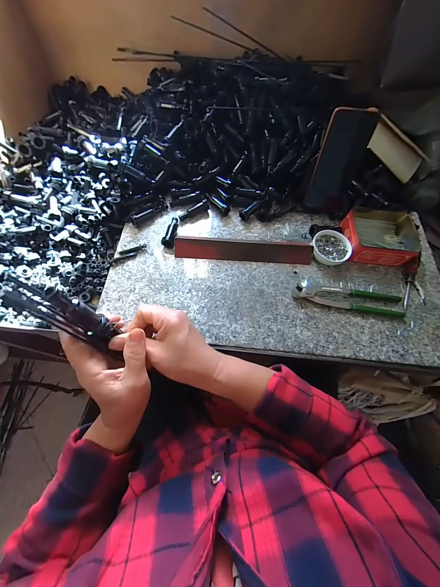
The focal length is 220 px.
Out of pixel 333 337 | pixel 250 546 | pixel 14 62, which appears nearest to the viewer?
pixel 250 546

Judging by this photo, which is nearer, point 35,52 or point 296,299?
point 296,299

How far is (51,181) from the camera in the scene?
43.0cm

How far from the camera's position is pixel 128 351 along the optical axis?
0.233 metres

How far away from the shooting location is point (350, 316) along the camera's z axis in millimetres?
403

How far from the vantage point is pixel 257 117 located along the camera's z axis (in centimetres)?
47.5

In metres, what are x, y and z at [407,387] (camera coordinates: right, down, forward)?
(0.591, 0.296, 0.702)

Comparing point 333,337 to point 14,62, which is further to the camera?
point 14,62

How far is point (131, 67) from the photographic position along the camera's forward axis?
1.746ft

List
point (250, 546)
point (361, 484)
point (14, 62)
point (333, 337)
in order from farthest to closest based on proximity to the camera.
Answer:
point (14, 62), point (333, 337), point (361, 484), point (250, 546)

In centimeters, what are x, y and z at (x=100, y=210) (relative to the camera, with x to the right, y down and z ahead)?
(-23.3, -16.2, 43.5)

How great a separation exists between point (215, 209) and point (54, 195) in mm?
305

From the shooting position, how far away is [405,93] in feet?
1.507

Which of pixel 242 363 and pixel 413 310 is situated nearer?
pixel 242 363

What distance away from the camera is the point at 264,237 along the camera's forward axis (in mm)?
460

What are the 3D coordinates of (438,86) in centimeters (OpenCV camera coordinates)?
(43.1, -40.8, 44.1)

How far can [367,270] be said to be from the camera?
44.4cm

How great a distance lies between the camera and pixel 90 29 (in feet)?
1.616

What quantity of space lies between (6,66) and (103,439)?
0.702 metres

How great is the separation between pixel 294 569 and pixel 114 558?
14.6 cm

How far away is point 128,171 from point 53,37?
1.316 ft

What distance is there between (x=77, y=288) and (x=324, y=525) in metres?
0.448

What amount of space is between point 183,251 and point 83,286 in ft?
0.617
